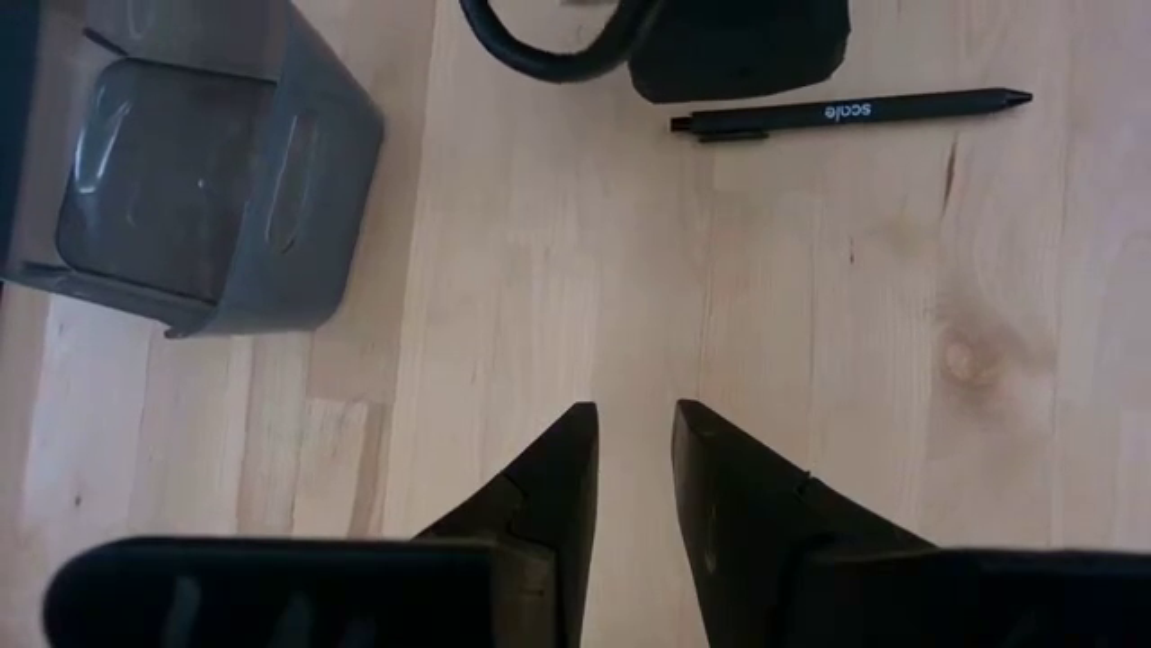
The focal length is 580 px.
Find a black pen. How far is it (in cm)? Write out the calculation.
Pixel: (745, 123)
Edges: (673, 129), (1030, 101)
Apparent span = √((1030 − 673)² + (129 − 101)²) = 358 px
Physical span ≈ 14.7 cm
Distance = focal length × physical span / apparent span = 580 × 14.7 / 358 = 23.8 cm
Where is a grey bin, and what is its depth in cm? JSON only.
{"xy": [193, 123], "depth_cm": 30.9}
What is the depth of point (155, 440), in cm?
30.1
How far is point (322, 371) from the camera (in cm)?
28.8
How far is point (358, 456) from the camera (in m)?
0.28
